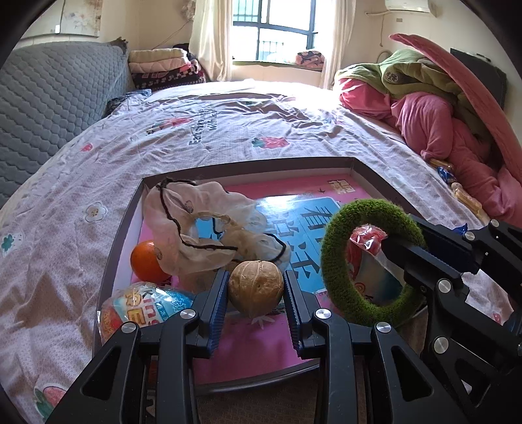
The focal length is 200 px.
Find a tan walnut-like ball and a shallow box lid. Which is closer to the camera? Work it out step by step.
Tan walnut-like ball: at (255, 287), depth ≈ 10.0 cm
Shallow box lid: at (365, 169), depth ≈ 25.1 cm
Depths: 10.0 < 25.1
Closer to the camera: tan walnut-like ball
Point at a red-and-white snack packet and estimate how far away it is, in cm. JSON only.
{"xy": [369, 261], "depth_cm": 11.3}
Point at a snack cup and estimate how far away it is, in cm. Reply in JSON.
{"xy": [144, 306], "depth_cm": 8.4}
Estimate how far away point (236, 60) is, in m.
2.03
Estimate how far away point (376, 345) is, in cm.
5.5
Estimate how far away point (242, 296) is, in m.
0.10
